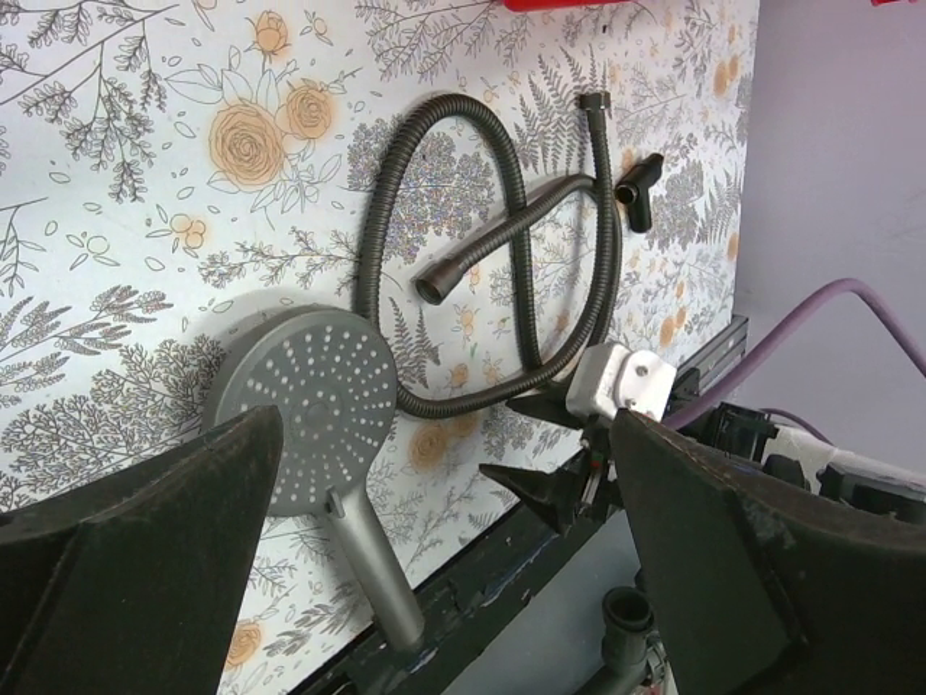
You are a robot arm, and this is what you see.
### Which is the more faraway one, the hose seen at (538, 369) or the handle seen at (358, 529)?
the hose

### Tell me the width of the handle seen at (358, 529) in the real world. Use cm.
2.8 cm

